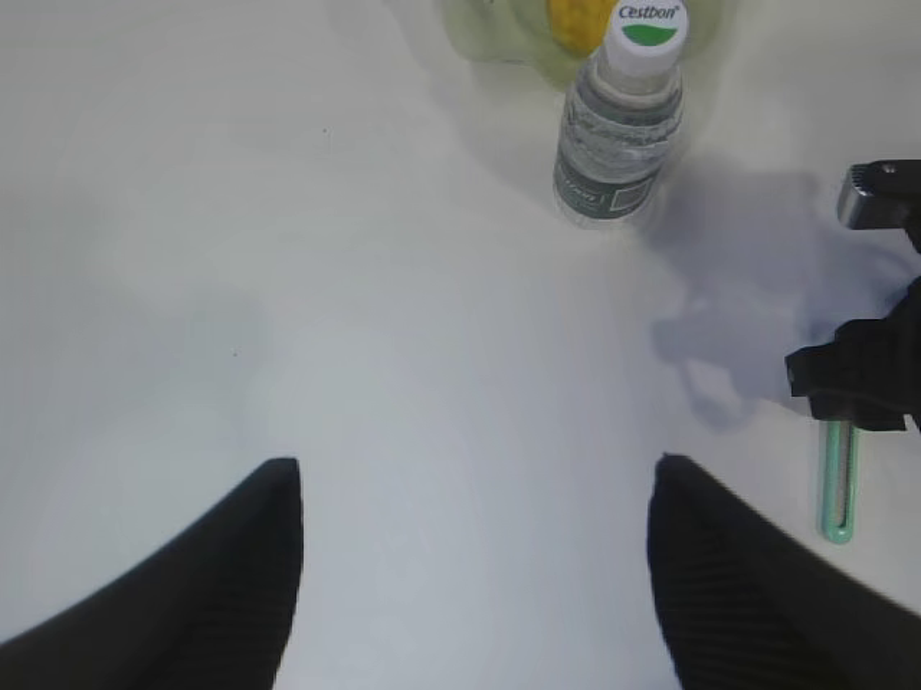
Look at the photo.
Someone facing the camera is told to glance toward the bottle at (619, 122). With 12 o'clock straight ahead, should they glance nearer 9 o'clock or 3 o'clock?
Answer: 9 o'clock
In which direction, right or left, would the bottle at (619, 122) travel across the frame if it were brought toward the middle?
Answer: Left
